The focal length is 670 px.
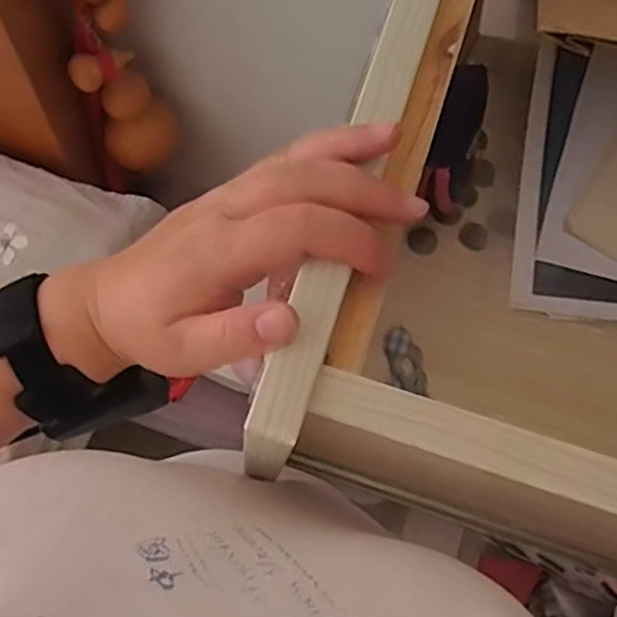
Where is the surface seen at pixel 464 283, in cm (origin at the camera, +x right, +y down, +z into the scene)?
(9.3, -1.4, 42.3)

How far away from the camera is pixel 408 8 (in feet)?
0.987

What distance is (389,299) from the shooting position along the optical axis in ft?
1.345

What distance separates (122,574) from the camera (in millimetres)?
215

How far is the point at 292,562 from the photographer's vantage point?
0.237 m

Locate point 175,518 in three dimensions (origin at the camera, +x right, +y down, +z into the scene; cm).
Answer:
(-5.1, 8.1, 24.7)

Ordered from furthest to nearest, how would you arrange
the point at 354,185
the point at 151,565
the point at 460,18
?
the point at 460,18 > the point at 354,185 > the point at 151,565

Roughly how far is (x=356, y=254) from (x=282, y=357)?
0.048 m

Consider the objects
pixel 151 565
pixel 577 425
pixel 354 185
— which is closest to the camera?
pixel 151 565

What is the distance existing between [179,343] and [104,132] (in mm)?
680

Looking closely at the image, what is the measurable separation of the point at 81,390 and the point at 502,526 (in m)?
0.226

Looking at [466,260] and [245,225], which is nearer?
[245,225]

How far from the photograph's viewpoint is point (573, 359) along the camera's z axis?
41.0 centimetres

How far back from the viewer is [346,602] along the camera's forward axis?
222 millimetres

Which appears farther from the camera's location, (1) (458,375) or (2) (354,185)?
(1) (458,375)

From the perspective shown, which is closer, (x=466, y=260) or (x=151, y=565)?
(x=151, y=565)

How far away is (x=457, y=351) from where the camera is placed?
0.405 metres

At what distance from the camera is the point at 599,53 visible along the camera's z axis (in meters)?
0.435

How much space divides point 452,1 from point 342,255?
0.146 meters

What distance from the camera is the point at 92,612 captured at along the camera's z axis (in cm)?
19.9

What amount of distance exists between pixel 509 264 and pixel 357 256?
0.201 meters

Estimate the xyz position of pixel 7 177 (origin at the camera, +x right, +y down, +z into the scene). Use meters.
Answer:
(-0.363, -0.157, 0.775)

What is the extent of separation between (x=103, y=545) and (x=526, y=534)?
22.7cm
